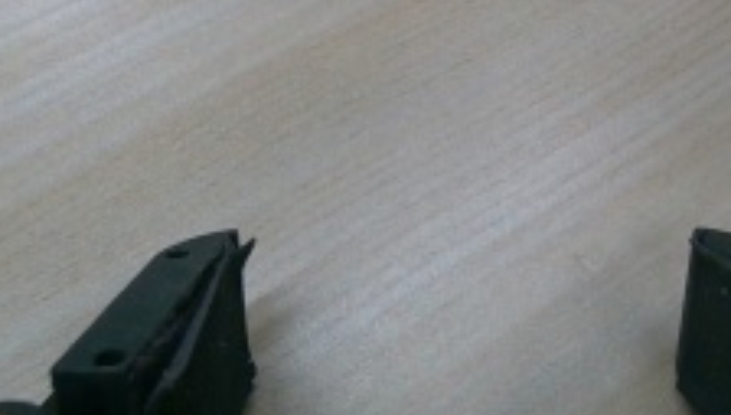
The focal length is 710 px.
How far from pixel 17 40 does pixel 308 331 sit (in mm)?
80

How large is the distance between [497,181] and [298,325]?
41 millimetres

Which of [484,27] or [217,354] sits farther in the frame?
[484,27]

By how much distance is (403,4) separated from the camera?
13.7cm

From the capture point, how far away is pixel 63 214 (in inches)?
4.74

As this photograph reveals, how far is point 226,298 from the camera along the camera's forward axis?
0.274 ft

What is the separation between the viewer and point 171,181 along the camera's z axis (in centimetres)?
12.2

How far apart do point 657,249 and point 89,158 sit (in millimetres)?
97

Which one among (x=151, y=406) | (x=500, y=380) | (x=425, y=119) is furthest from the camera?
(x=425, y=119)

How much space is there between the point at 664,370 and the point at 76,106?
109 mm

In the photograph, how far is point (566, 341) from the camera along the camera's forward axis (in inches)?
4.20

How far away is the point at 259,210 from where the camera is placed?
4.68 inches

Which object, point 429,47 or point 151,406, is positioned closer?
point 151,406

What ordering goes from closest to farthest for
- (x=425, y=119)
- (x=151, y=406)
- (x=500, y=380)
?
(x=151, y=406) → (x=500, y=380) → (x=425, y=119)

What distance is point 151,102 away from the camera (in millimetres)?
129

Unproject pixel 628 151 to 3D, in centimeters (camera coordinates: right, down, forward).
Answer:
(4.6, -1.0, 12.0)

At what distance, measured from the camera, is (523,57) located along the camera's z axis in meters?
0.130

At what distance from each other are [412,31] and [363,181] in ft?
0.108

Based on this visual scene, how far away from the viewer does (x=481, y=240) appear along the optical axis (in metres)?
0.115

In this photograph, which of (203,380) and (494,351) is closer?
(203,380)

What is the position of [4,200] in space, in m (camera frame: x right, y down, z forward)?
(-0.060, -0.001, 0.122)

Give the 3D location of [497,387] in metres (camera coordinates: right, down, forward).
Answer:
(0.020, 0.027, 0.104)

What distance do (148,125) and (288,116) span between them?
0.081ft
